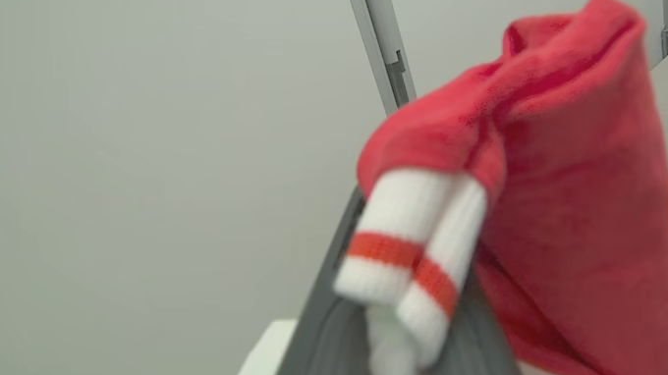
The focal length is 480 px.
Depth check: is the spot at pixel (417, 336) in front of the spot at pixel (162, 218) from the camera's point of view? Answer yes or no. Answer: Yes
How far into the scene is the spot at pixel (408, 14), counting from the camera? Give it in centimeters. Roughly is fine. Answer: 71
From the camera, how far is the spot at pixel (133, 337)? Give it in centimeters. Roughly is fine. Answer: 56
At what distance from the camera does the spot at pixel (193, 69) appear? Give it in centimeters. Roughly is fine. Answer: 54
